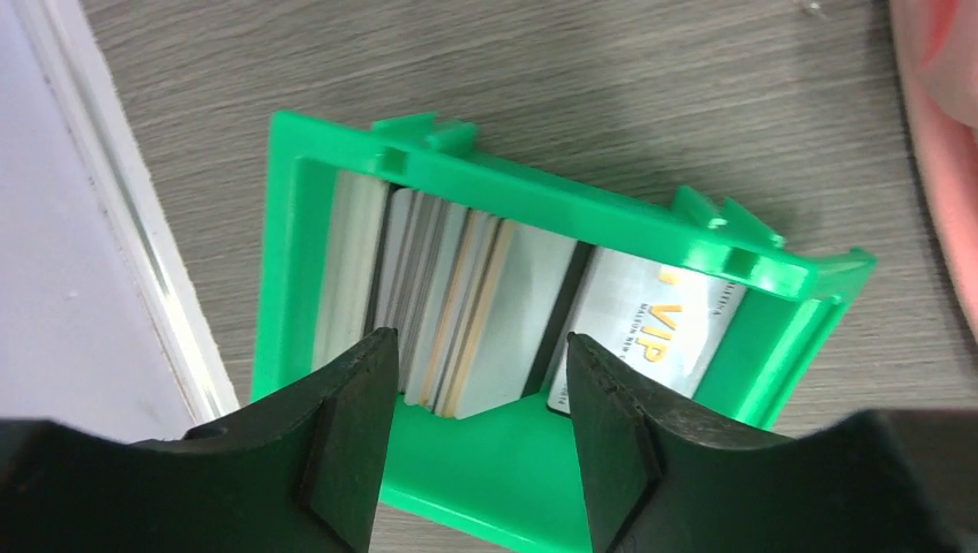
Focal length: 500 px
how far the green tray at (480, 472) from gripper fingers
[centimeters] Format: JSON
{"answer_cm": 5.6}
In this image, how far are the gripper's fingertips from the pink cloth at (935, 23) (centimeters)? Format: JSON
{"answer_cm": 16.1}
